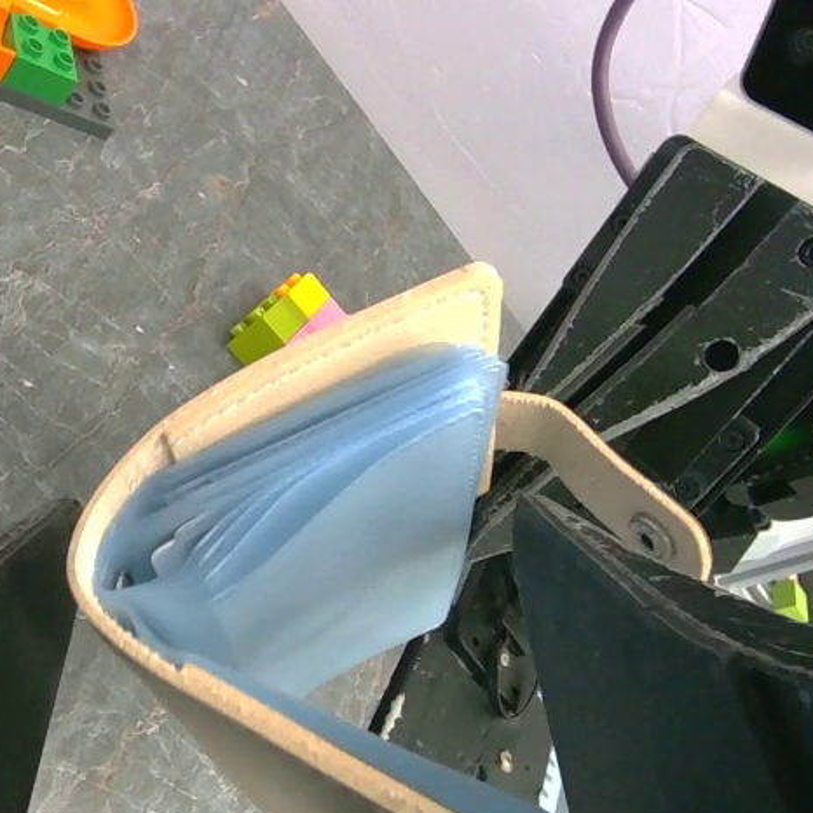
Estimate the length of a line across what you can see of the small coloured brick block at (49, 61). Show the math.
Real size ≈ 3.4 cm
Edges: (7, 46), (77, 71)
Size in pixels = √((77 − 7)² + (71 − 46)²) = 74 px
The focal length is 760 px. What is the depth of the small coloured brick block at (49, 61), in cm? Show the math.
Distance from the camera = focal length × real size ÷ size in pixels = 760 × 3.4 ÷ 74 = 34.9 cm
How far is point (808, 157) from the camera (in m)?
0.192
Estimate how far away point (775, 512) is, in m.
0.313
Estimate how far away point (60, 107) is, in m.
0.386
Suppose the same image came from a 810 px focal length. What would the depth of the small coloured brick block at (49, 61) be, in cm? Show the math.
Distance from the camera = focal length × real size ÷ size in pixels = 810 × 3.4 ÷ 74 = 37.2 cm
